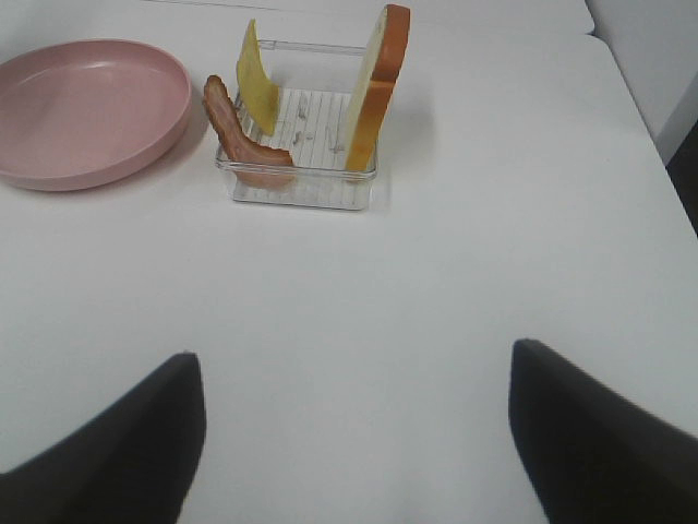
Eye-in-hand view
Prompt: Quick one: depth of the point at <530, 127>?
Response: Relative to the camera, the point at <530, 127> sits at a depth of 0.560 m.

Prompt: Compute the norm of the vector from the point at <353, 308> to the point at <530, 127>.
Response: Measured in 3D, the distance from the point at <353, 308> to the point at <530, 127> is 0.287 m.

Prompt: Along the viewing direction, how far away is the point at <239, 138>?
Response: The image puts the point at <239, 138> at a depth of 0.460 m.

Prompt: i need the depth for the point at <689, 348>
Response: Looking through the camera, the point at <689, 348> is about 0.403 m away.

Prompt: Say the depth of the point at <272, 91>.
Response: The point at <272, 91> lies at roughly 0.563 m from the camera.

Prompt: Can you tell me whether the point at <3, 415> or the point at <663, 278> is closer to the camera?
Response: Of the point at <3, 415> and the point at <663, 278>, the shallower in depth is the point at <3, 415>.

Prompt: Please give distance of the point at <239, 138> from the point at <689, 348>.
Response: From the point at <239, 138> to the point at <689, 348> it is 0.384 m.

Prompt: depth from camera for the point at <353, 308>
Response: The camera is separated from the point at <353, 308> by 0.413 m.

